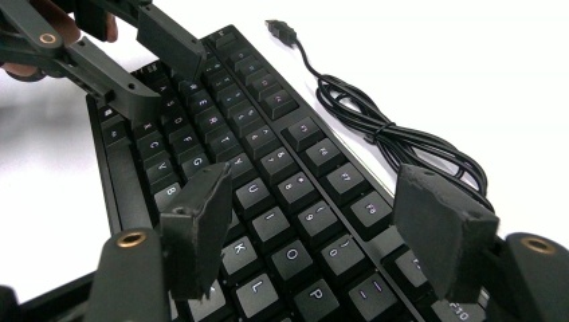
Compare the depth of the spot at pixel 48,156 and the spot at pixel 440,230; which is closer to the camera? The spot at pixel 440,230
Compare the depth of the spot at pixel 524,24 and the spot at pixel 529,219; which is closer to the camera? The spot at pixel 529,219
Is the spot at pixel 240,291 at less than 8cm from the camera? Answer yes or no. No
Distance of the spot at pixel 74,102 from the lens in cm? 23.9cm
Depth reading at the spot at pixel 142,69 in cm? 22.2cm
